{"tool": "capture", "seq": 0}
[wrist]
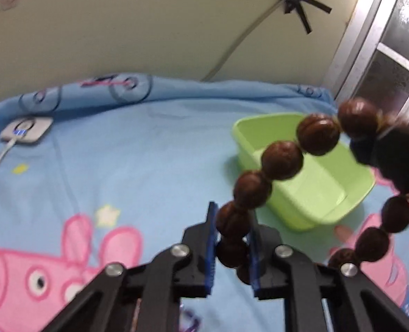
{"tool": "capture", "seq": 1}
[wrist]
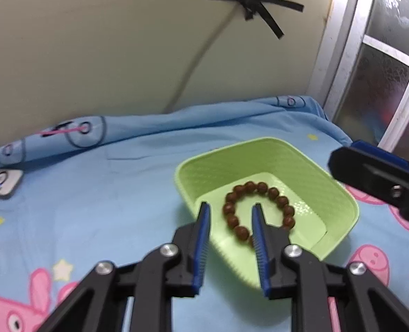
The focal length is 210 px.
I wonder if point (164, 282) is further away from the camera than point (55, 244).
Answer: No.
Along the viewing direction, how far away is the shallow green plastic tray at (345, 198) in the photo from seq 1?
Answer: Measured from the camera, the shallow green plastic tray at (345, 198) in the photo from seq 1 is 21.8 centimeters away.
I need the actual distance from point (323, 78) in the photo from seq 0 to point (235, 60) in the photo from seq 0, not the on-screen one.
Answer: In the real scene, point (323, 78) in the photo from seq 0 and point (235, 60) in the photo from seq 0 are separated by 33.2 centimeters, point to point.
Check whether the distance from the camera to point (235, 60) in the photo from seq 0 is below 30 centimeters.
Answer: No.
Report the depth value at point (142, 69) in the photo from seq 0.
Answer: Point (142, 69) in the photo from seq 0 has a depth from the camera of 32.8 centimeters.
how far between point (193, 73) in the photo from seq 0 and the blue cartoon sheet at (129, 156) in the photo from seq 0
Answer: The real-world distance between point (193, 73) in the photo from seq 0 and the blue cartoon sheet at (129, 156) in the photo from seq 0 is approximately 21.1 centimeters.
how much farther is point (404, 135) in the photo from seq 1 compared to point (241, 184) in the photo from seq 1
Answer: With point (241, 184) in the photo from seq 1 set to zero depth, point (404, 135) in the photo from seq 1 sits at 4.9 centimeters.
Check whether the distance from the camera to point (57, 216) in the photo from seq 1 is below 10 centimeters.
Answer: No.
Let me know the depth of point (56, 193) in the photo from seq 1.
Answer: The picture puts point (56, 193) in the photo from seq 1 at a depth of 25.1 centimeters.
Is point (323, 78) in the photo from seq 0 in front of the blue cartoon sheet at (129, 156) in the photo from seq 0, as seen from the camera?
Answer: No.
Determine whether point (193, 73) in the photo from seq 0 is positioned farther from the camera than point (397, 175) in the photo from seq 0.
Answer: Yes.
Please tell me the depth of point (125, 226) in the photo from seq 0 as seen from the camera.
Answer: Point (125, 226) in the photo from seq 0 is at a depth of 19.6 centimeters.
